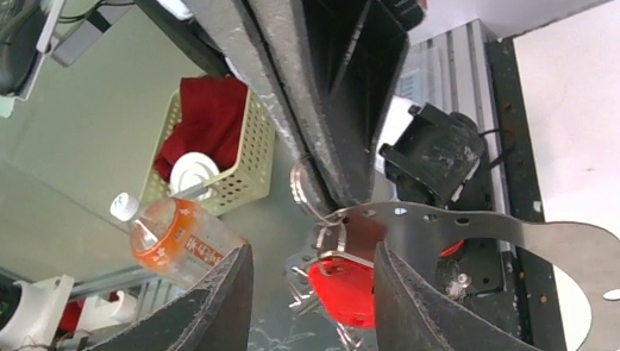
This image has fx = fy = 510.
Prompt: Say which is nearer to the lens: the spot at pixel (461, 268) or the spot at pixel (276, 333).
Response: The spot at pixel (461, 268)

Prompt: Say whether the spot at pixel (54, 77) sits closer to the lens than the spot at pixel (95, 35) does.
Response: No

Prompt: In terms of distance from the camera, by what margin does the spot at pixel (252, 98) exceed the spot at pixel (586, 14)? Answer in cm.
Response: Roughly 19.3 cm

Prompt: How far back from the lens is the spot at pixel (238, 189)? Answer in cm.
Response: Roughly 76.4 cm

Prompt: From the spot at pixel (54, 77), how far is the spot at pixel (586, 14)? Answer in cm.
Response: Roughly 116.7 cm

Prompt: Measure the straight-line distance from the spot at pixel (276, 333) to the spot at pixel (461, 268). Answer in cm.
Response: Roughly 24.0 cm

